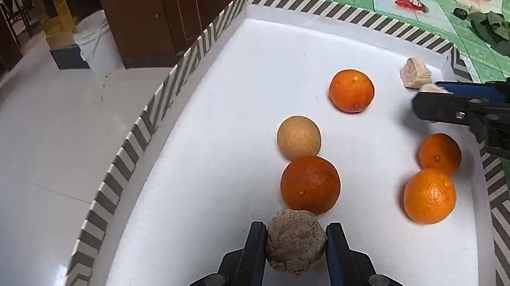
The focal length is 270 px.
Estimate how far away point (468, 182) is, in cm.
17.1
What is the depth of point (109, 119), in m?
1.130
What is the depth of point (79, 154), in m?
1.012
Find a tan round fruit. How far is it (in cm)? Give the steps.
Position in the image: (299, 137)
Edge pixels: (277, 142), (319, 131)
Apparent size = √((319 - 277)² + (142 - 131)²) = 43 px
True size ≈ 2.5 cm
Distance = focal length × true size / apparent size = 270 × 2.5 / 43 = 15.7 cm
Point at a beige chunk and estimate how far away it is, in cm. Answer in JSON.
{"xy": [414, 73], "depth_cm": 20.5}
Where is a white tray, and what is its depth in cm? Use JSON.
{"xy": [255, 66], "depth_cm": 20.8}
